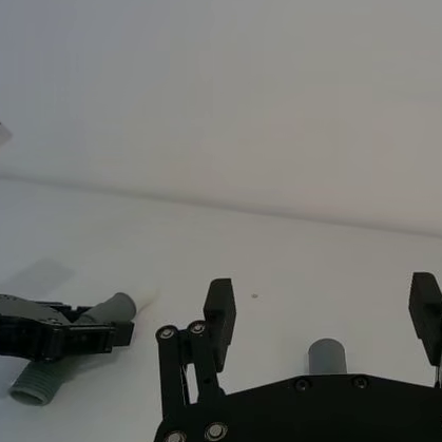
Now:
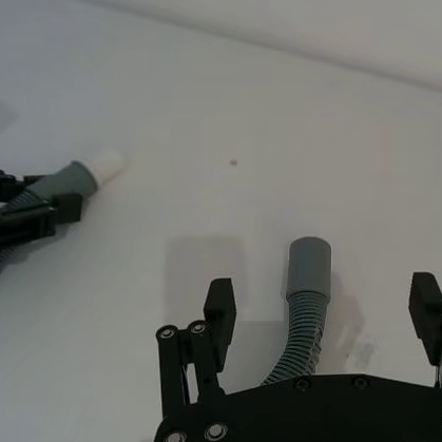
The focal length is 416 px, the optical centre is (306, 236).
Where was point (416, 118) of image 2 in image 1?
[390, 238]
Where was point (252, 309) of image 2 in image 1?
hidden
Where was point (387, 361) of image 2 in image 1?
hidden
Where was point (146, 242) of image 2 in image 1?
hidden
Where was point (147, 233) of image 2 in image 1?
hidden
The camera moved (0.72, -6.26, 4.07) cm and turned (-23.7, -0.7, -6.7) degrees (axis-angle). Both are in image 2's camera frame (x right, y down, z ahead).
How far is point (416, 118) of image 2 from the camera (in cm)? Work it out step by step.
Same point in image 1: (390, 238)
Lens distortion: small
With the camera's turn undone = (390, 238) rotated by (23.7, 0.7, 6.7) degrees = (413, 68)
Parallax in y = 68 - 118 = -50 px
Pixels from centre = 68 - 236 = -168 px
Depth = (focal length * move down - pixels from centre * move ahead) / parallax = (416 * (-6.26) - (-168) * 4.07) / (-50) = (-2604.16 - (-683.76)) / (-50) = -1920.4 / (-50) = 38.4 cm
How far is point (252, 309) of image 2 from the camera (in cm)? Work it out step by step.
Same point in image 1: hidden, so can't triangulate
Estimated depth ≈ 26.3 cm
